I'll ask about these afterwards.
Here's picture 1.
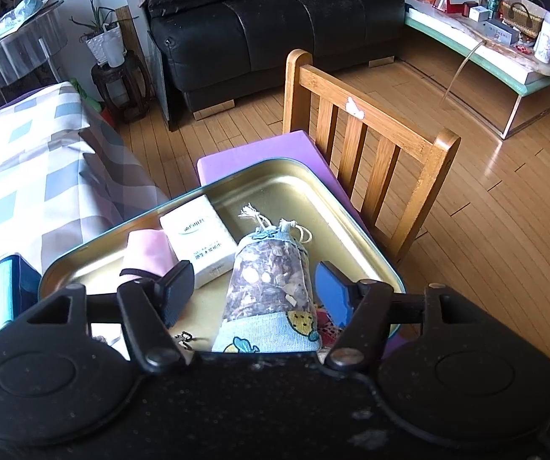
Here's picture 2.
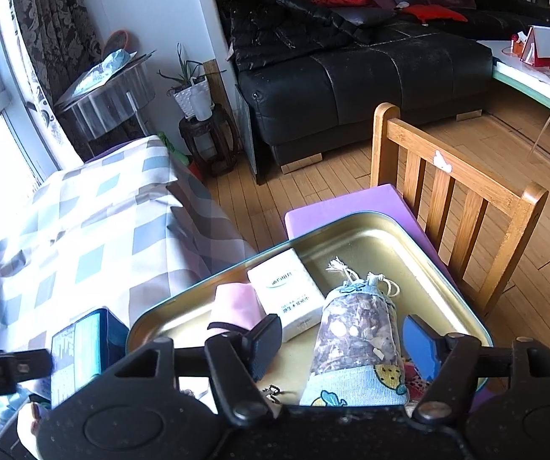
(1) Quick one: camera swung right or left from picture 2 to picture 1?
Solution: right
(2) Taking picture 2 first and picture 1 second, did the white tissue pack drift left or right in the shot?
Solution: left
